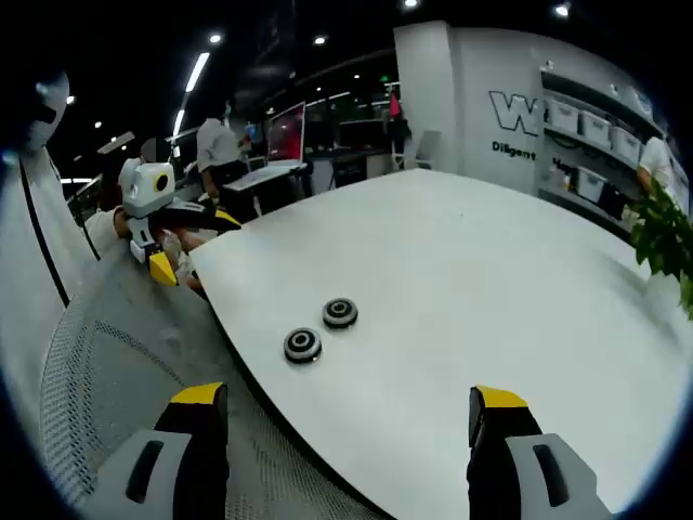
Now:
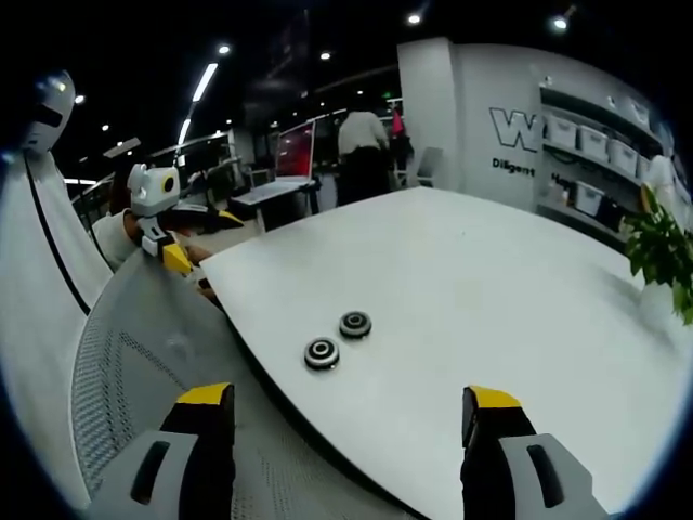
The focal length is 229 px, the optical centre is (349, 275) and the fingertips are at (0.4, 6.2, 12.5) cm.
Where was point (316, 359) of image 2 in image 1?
[296, 351]
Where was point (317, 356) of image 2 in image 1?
[297, 349]
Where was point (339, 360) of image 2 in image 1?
[321, 352]
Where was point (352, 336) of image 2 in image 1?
[336, 325]
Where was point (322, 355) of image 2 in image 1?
[302, 347]
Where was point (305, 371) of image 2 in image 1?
[285, 364]
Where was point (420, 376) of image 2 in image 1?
[408, 368]
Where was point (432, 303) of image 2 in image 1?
[424, 290]
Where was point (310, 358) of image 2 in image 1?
[289, 350]
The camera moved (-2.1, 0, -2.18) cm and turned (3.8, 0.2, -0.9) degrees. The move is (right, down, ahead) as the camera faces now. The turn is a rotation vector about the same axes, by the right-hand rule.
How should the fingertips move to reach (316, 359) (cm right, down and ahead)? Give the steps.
In image 1: (296, 351)
Lens distortion: too large to triangulate
Estimated depth ≈ 24.9 cm
Right of the camera ≈ -3.8 cm
Down from the camera ≈ 9.7 cm
Offset = (right, down, depth) - fingertips = (-3.8, 9.7, 24.9) - (0.4, 6.2, 12.5) = (-4.2, 3.5, 12.4) cm
Between the fingers? no
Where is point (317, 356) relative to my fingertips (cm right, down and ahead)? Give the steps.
In image 1: (297, 349)
Lens distortion: small
Without the rotation = (297, 349) rotated by (-3.8, -0.2, 0.9) degrees = (294, 365)
Disparity in x = 294 - 317 = -23 px
Pixels from centre = 294 - 349 = -55 px
Depth = (focal length · move right - pixels from centre · move ahead) / disparity = (229 · (-2.1) - (-55) · (-2.18)) / (-23) = (-480.9 - 119.9) / (-23) = -600.8 / (-23) = 26.1 cm
Right of the camera ≈ -3.8 cm
Down from the camera ≈ 9.8 cm
Offset = (right, down, depth) - fingertips = (-3.8, 9.8, 26.1) - (0.4, 6.2, 12.5) = (-4.2, 3.6, 13.6) cm
Between the fingers? no
